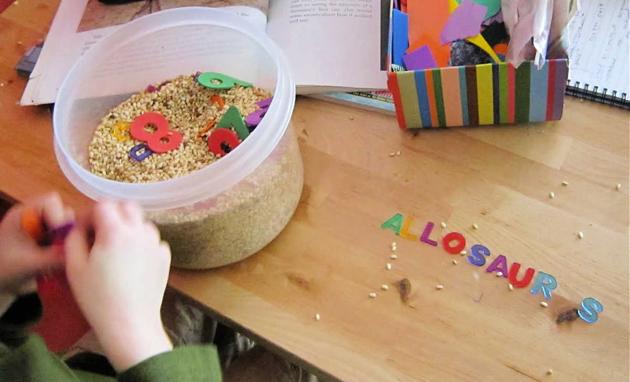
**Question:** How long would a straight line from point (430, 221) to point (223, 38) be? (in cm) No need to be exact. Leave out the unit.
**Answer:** 25

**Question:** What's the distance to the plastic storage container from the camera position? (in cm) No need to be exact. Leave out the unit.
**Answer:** 67

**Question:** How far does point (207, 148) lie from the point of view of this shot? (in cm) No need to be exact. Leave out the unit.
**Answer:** 73

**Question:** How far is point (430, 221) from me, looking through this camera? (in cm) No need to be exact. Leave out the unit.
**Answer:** 75

